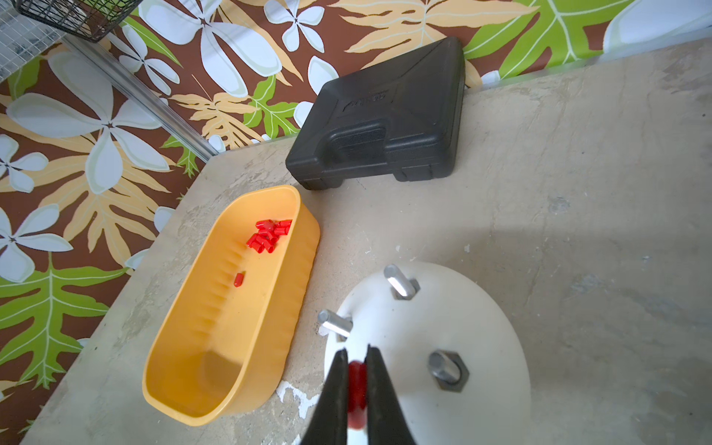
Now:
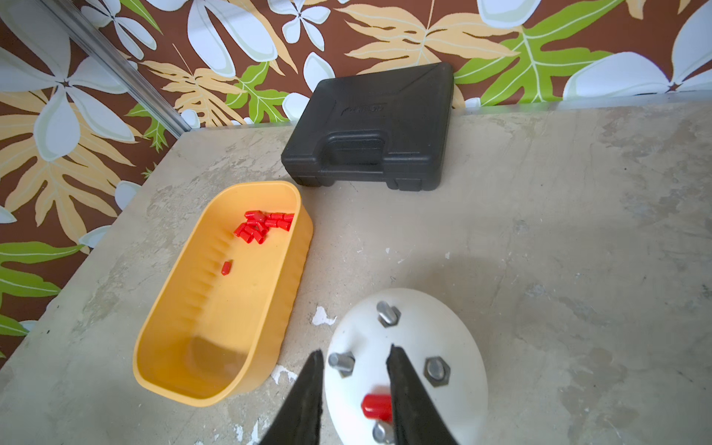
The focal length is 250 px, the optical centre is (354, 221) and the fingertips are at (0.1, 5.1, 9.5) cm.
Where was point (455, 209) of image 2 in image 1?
[474, 194]
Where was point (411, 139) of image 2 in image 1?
[414, 121]
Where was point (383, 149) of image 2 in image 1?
[385, 137]
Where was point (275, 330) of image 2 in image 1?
[277, 342]
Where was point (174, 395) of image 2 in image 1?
[172, 412]
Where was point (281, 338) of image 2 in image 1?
[285, 350]
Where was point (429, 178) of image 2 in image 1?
[440, 162]
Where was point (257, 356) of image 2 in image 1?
[254, 367]
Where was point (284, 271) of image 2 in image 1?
[283, 274]
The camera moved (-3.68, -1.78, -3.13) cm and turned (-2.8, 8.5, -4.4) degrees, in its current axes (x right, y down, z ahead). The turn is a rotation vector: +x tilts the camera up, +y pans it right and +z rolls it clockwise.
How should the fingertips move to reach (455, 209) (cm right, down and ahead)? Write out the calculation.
In image 1: (474, 194)
Lens distortion: small
With the camera's turn undone = (474, 194) rotated by (2.8, -8.5, 4.4) degrees = (434, 191)
Shift in x = 434 - 455 = -21 px
Pixels from centre = 434 - 354 = 80 px
Depth = (focal length * move right - pixels from centre * move ahead) / shift = (250 * (-3.68) - 80 * (-3.13)) / (-21) = (-920 - (-250.4)) / (-21) = -669.6 / (-21) = 31.9 cm
Right of the camera = (x - centre x) * depth / focal length = (455 - 354) * 31.9 / 250 = 12.9 cm
Down from the camera = (y - centre y) * depth / focal length = (209 - 221) * 31.9 / 250 = -1.5 cm
Offset = (right, down, depth) - fingertips = (12.9, -1.5, 31.9) - (0.1, 5.1, 9.5) = (12.8, -6.6, 22.4) cm
Between the fingers? no
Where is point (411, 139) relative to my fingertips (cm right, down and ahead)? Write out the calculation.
In image 1: (414, 121)
Lens distortion: small
With the camera's turn undone = (414, 121) rotated by (2.8, -8.5, 4.4) degrees = (385, 113)
Shift in x = 385 - 411 = -26 px
Pixels from centre = 385 - 354 = 31 px
Depth = (focal length * move right - pixels from centre * move ahead) / shift = (250 * (-3.68) - 31 * (-3.13)) / (-26) = (-920 - (-97.03)) / (-26) = -822.97 / (-26) = 31.7 cm
Right of the camera: about 7.2 cm
Down from the camera: about -9.7 cm
Offset = (right, down, depth) - fingertips = (7.2, -9.7, 31.7) - (0.1, 5.1, 9.5) = (7.1, -14.8, 22.2) cm
Between the fingers? no
